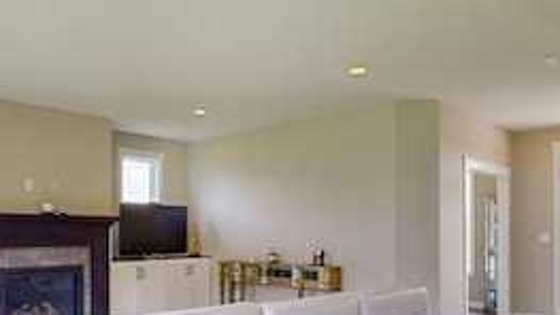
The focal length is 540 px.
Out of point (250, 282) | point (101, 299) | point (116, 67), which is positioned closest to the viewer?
point (116, 67)

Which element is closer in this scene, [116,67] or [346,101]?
[116,67]

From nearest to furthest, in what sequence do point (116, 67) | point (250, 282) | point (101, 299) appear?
1. point (116, 67)
2. point (101, 299)
3. point (250, 282)

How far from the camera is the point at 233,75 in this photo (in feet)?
16.1

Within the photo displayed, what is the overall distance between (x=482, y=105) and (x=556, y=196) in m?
2.05

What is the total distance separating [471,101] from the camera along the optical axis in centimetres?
611

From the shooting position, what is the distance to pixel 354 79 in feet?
17.1

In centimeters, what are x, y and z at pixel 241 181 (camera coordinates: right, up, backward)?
(-57, -37, -743)

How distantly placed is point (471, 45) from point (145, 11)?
2.41 meters

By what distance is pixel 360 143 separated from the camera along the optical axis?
6352 millimetres

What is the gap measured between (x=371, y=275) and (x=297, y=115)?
2082mm

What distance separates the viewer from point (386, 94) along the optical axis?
5.80 m

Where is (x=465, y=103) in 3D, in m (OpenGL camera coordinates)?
(1.90, 0.52, -6.19)

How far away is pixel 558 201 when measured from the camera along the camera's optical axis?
7436 millimetres

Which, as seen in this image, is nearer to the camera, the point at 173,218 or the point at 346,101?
the point at 346,101

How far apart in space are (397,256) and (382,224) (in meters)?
0.39

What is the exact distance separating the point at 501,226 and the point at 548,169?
91cm

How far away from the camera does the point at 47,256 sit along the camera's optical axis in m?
5.32

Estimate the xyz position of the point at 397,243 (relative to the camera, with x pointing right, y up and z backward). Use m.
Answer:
(1.20, -0.95, -5.89)

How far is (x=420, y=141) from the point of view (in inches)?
236

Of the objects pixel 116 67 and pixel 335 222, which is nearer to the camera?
pixel 116 67

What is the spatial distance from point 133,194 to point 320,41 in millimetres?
4212

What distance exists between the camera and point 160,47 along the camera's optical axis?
4.12 m
